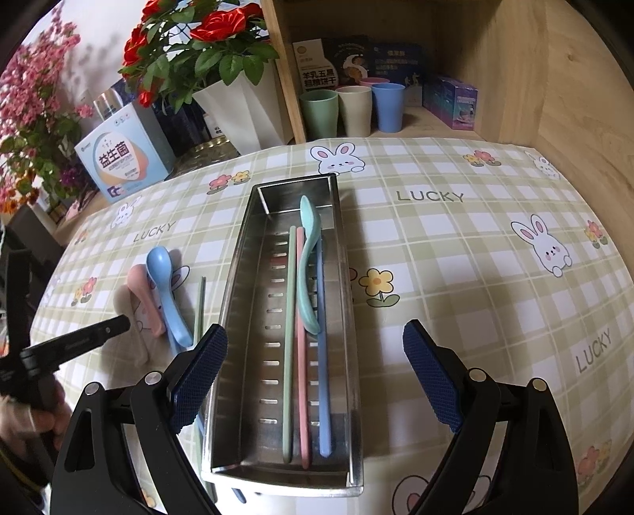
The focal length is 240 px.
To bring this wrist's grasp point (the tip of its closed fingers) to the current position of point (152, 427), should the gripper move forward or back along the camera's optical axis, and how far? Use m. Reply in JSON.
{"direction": "back", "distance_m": 0.084}

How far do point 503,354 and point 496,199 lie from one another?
8.43 inches

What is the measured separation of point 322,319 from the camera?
0.20 metres

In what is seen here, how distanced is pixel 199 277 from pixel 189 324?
5.7cm

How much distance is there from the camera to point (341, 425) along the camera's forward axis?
14.3 cm

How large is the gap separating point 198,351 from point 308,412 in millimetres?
107

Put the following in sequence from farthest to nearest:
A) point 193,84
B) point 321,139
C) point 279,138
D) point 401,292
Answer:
point 279,138, point 321,139, point 193,84, point 401,292

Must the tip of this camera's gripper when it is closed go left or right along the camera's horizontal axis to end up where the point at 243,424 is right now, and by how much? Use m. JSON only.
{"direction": "left", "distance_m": 0.053}

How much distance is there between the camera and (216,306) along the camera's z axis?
8.84 inches

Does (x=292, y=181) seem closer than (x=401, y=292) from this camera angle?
No

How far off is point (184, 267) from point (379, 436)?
10.50 inches

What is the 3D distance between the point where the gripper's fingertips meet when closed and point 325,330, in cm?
6.4

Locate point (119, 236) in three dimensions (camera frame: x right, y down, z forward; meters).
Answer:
(-0.368, -0.051, 0.357)

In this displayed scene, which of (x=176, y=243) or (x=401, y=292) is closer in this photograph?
(x=401, y=292)

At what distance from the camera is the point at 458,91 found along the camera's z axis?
36.4 cm

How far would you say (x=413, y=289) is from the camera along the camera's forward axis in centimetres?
20.0

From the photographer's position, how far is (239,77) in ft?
0.96

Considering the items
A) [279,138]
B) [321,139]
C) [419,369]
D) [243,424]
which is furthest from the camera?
[279,138]

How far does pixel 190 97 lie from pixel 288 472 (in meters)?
0.45

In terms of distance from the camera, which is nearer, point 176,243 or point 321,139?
point 176,243

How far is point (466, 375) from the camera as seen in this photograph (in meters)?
0.07

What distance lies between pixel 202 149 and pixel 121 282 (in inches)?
18.39

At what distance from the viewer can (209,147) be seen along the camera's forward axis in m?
0.59

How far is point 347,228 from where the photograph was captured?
259mm

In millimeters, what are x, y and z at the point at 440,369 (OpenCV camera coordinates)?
(46, 38, 74)

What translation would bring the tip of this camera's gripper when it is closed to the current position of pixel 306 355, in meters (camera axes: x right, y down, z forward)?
(-0.006, 0.035, 0.051)

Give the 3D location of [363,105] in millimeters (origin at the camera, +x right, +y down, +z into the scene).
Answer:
(95, -300, 389)
